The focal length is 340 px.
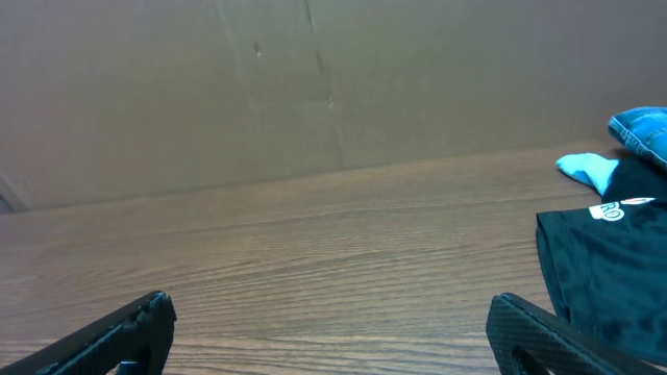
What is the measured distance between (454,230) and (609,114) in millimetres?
356

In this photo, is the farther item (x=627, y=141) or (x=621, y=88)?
(x=621, y=88)

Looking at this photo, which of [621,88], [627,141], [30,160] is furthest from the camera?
[30,160]

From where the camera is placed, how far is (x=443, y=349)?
275mm

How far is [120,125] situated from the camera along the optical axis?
26.61 inches

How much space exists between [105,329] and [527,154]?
1.990ft

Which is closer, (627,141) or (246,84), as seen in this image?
(627,141)

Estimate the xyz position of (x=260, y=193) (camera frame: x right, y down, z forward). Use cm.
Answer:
(-13.2, 1.3, 63.3)

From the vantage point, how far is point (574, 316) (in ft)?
0.885

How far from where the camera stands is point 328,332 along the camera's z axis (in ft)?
1.029

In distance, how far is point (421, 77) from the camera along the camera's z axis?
0.546m

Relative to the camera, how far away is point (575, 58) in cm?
50.1

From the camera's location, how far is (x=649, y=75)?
49.7 centimetres

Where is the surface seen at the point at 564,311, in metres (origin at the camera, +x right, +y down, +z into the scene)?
(0.193, 0.104, 0.276)

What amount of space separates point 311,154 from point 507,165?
1.097 ft

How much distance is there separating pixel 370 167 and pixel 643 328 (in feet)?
1.432

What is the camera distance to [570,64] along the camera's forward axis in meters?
0.505

